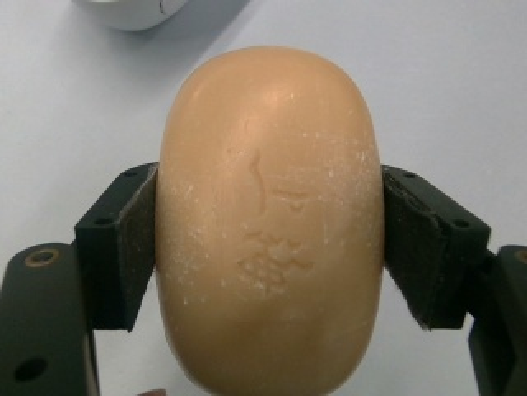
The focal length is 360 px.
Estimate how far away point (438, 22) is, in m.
0.22
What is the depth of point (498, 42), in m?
0.22
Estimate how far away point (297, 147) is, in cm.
7.8
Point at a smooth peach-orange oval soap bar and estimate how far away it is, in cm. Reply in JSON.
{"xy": [270, 210], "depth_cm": 7.6}
